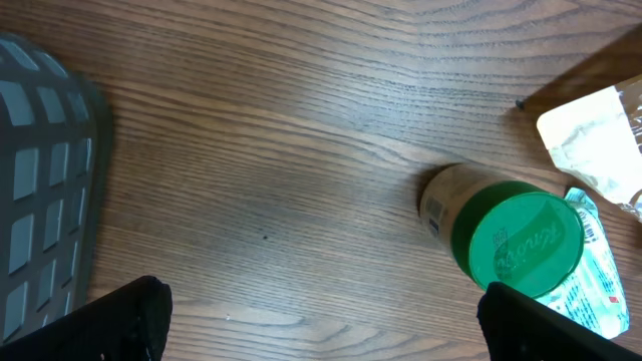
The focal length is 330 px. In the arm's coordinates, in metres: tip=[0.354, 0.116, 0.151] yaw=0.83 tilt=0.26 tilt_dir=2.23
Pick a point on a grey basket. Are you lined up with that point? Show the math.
Grey basket: at (54, 109)
Where the gripper would land: (312, 183)
Error right in the picture ≈ -0.129 m
Error up in the picture ≈ 0.053 m
Picture right, in the arm's axes = (cos(yaw), sin(yaw)) = (cos(0.83), sin(0.83)) = (0.675, 0.738)
Picture up, in the arm's axes = (-sin(yaw), cos(yaw)) = (-0.738, 0.675)
Move = error right * picture right + error up * picture up = -0.129 * (0.675, 0.738) + 0.053 * (-0.738, 0.675) = (-0.126, -0.059) m
Goal = tip + move = (0.354, 0.116) + (-0.126, -0.059) = (0.228, 0.057) m
Length of the move = sqrt((-0.126)^2 + (-0.059)^2) = 0.139 m
Lined up (within 0.02 m)? 0.139 >= 0.02, so no
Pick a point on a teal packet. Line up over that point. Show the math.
Teal packet: at (587, 297)
Where the gripper would land: (312, 183)
Error right in the picture ≈ 0.212 m
Error up in the picture ≈ -0.082 m
Picture right, in the arm's axes = (cos(yaw), sin(yaw)) = (cos(0.83), sin(0.83)) = (0.675, 0.738)
Picture up, in the arm's axes = (-sin(yaw), cos(yaw)) = (-0.738, 0.675)
Move = error right * picture right + error up * picture up = 0.212 * (0.675, 0.738) + (-0.082) * (-0.738, 0.675) = (0.204, 0.101) m
Goal = tip + move = (0.354, 0.116) + (0.204, 0.101) = (0.558, 0.217) m
Length of the move = sqrt(0.204^2 + 0.101^2) = 0.228 m
Lined up to begin with (within 0.02 m)? 0.228 >= 0.02, so no
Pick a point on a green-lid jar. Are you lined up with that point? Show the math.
Green-lid jar: at (507, 227)
Where the gripper would land: (312, 183)
Error right in the picture ≈ 0.104 m
Error up in the picture ≈ -0.006 m
Picture right, in the arm's axes = (cos(yaw), sin(yaw)) = (cos(0.83), sin(0.83)) = (0.675, 0.738)
Picture up, in the arm's axes = (-sin(yaw), cos(yaw)) = (-0.738, 0.675)
Move = error right * picture right + error up * picture up = 0.104 * (0.675, 0.738) + (-0.006) * (-0.738, 0.675) = (0.075, 0.073) m
Goal = tip + move = (0.354, 0.116) + (0.075, 0.073) = (0.429, 0.189) m
Length of the move = sqrt(0.075^2 + 0.073^2) = 0.105 m
Lined up (within 0.02 m)? 0.105 >= 0.02, so no
